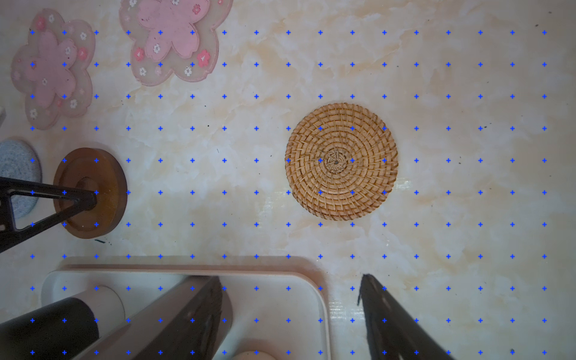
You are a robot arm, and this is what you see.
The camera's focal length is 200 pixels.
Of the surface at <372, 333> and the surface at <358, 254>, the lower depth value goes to the surface at <372, 333>.
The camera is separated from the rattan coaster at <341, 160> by 19.8 cm.
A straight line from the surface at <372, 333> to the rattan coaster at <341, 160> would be 13.7 cm long.
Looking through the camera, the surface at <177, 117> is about 24.1 cm away.
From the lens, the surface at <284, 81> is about 21.3 cm away.
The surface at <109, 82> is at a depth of 26.2 cm.
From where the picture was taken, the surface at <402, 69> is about 19.0 cm away.
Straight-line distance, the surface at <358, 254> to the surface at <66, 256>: 38.5 cm.
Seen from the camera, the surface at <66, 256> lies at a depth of 27.8 cm.
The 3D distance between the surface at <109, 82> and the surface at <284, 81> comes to 23.5 cm.
